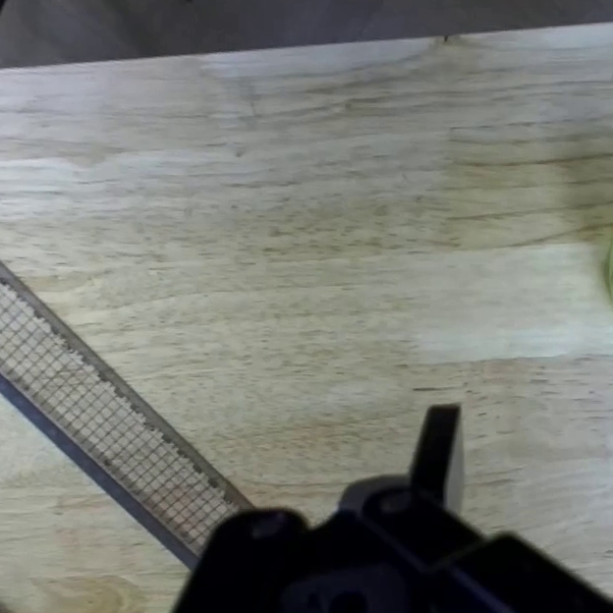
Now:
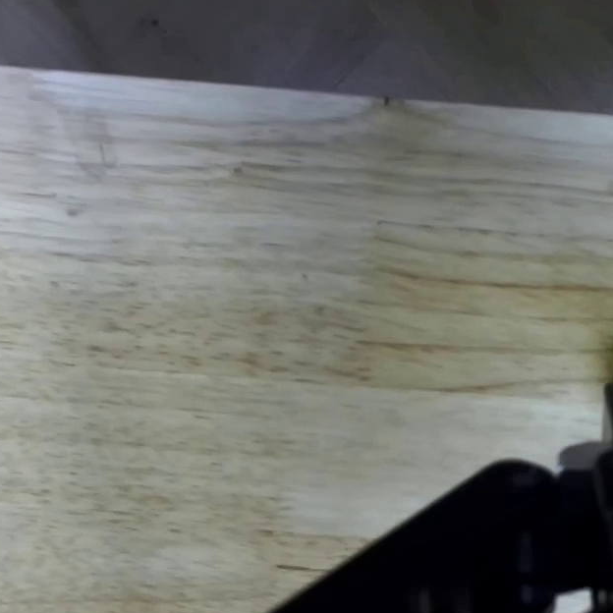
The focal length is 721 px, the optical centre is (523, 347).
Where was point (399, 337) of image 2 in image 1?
[477, 211]
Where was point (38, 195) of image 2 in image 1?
[214, 145]
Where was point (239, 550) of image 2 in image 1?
[385, 381]
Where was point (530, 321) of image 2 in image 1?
[570, 186]
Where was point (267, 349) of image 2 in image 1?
[385, 233]
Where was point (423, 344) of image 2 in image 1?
[495, 213]
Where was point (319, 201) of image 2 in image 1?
[408, 120]
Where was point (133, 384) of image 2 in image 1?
[297, 271]
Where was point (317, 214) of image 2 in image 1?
[408, 129]
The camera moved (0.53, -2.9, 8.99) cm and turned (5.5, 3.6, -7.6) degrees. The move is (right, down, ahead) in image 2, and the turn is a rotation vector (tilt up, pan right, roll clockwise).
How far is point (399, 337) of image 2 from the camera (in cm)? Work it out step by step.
Match in image 1: (477, 211)
Lens distortion: small
With the camera's turn undone = (477, 211) rotated by (-5.5, -3.6, 7.6) degrees = (446, 273)
Shift in y = 273 - 337 = -64 px
Pixels from centre = 273 - 347 = -74 px
Depth = (focal length · move down - pixels from centre · move ahead) / shift = (721 · (-2.9) - (-74) · 8.99) / (-64) = (-2090.9 - (-665.26)) / (-64) = -1425.64 / (-64) = 22.3 cm
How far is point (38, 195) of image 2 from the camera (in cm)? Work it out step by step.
Match in image 1: (214, 145)
Lens distortion: small
With the camera's turn undone = (214, 145) rotated by (-5.5, -3.6, 7.6) degrees = (193, 171)
Shift in x = 193 - 38 = 155 px
Pixels from centre = 193 - 523 = -330 px
Depth = (focal length · move right - pixels from centre · move ahead) / shift = (721 · 0.53 - (-330) · 8.99) / 155 = (382.13 - (-2966.7)) / 155 = 3348.83 / 155 = 21.6 cm
